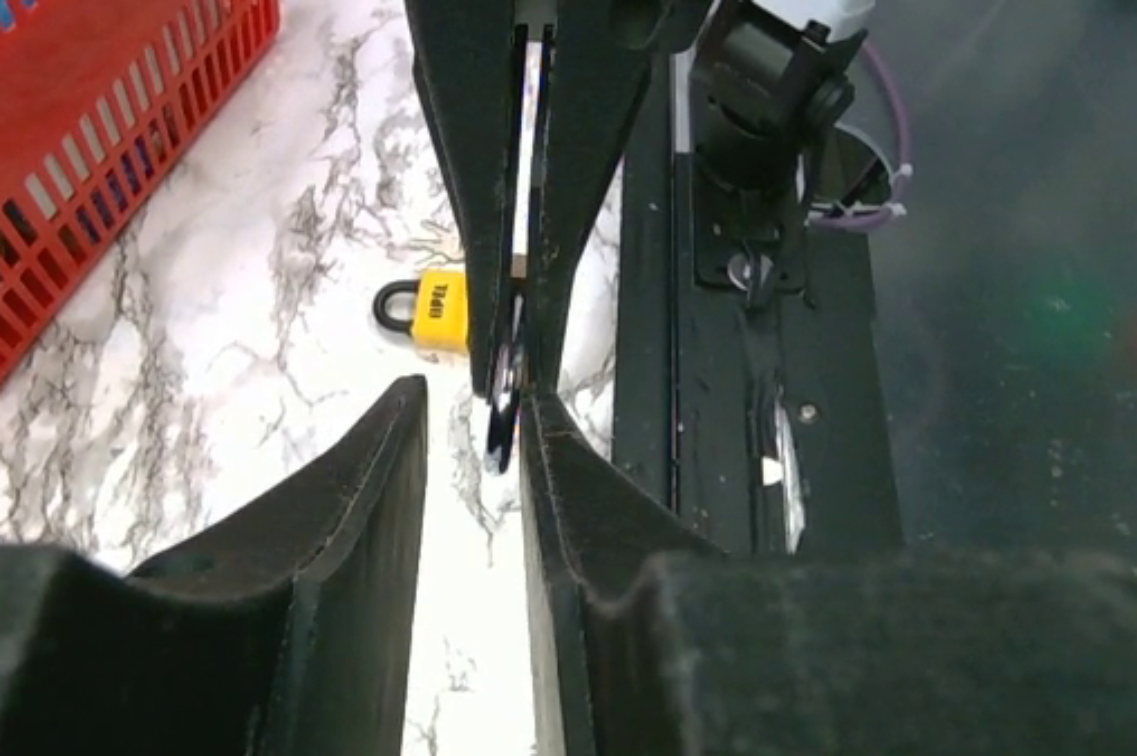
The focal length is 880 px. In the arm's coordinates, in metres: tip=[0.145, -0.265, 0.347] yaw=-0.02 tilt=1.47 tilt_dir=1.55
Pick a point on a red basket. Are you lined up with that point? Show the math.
Red basket: at (7, 104)
Where the gripper would land, going straight down: (489, 710)
Error right in the image ≈ -0.228 m
Error up in the image ≈ 0.231 m
Image right, in the arm's axes = (cos(yaw), sin(yaw)) = (cos(-0.02), sin(-0.02)) = (1.000, -0.020)
Image up, in the arm's axes = (-sin(yaw), cos(yaw)) = (0.020, 1.000)
Move = error right × image right + error up × image up = -0.228 × (1.000, -0.020) + 0.231 × (0.020, 1.000) = (-0.223, 0.236) m
Goal = tip + move = (0.145, -0.265) + (-0.223, 0.236) = (-0.078, -0.029) m
Length of the move = √((-0.223)² + 0.236²) = 0.325 m
Lined up (within 0.02 m)? 0.325 ≥ 0.02, so no
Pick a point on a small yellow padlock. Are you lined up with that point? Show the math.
Small yellow padlock: at (437, 325)
Where the gripper would land, going straight down: (489, 710)
Error right in the image ≈ -0.032 m
Error up in the image ≈ 0.198 m
Image right, in the arm's axes = (cos(yaw), sin(yaw)) = (cos(-0.02), sin(-0.02)) = (1.000, -0.020)
Image up, in the arm's axes = (-sin(yaw), cos(yaw)) = (0.020, 1.000)
Move = error right × image right + error up × image up = -0.032 × (1.000, -0.020) + 0.198 × (0.020, 1.000) = (-0.028, 0.199) m
Goal = tip + move = (0.145, -0.265) + (-0.028, 0.199) = (0.117, -0.066) m
Length of the move = √((-0.028)² + 0.199²) = 0.201 m
Lined up (within 0.02 m)? 0.201 ≥ 0.02, so no
